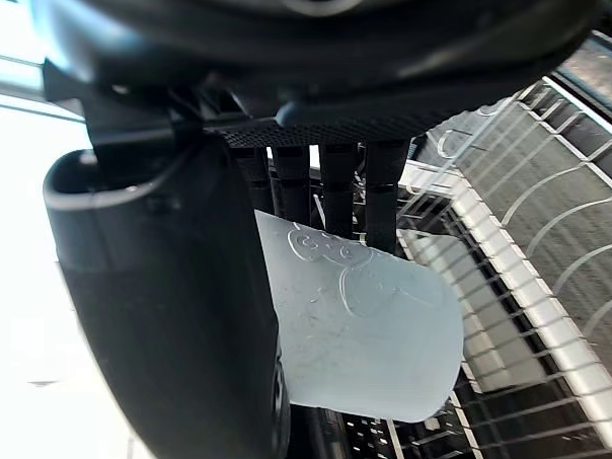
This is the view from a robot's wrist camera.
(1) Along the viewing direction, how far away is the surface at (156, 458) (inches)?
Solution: 2.3
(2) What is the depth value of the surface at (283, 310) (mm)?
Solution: 90
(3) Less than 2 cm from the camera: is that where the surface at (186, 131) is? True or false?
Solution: false
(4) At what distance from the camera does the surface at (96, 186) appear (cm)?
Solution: 4.6
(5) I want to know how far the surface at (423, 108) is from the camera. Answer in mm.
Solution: 55
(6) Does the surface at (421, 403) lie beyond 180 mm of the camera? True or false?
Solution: false
